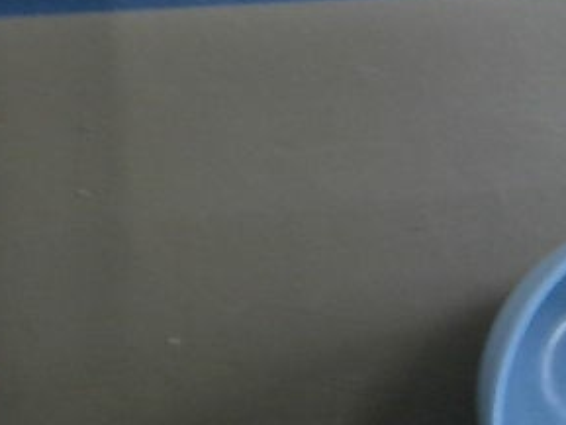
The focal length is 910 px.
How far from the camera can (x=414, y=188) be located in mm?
346

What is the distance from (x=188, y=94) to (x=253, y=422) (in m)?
0.123

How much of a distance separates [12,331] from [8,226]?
0.038m

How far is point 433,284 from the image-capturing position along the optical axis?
350mm

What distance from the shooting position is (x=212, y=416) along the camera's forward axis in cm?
34.1

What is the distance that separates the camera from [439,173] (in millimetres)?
347

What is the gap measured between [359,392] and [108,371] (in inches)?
3.69

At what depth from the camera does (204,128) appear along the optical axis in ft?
1.086

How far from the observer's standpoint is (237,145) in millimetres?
333

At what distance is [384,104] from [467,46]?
0.128 ft

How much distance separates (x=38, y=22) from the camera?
1.044ft

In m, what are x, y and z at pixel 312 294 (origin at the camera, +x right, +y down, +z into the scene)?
(0.011, 0.030, 0.343)

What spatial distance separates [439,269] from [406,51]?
83mm

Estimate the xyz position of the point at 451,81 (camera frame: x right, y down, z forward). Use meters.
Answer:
(0.064, -0.050, 0.344)

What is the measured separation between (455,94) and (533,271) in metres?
0.073

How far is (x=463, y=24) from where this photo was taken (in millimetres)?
343

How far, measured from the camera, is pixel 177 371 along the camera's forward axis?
33.7cm

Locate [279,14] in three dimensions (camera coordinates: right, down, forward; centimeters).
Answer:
(-0.1, -7.3, 33.2)
